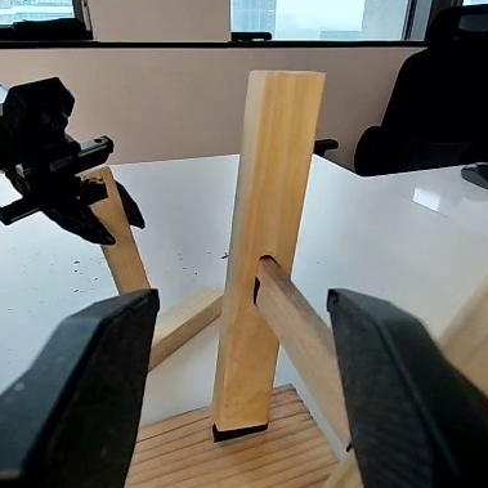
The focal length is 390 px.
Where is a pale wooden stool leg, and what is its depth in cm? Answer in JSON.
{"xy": [283, 99], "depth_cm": 18.9}
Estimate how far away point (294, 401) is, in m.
0.280
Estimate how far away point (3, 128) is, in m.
0.296
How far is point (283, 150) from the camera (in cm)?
19.8
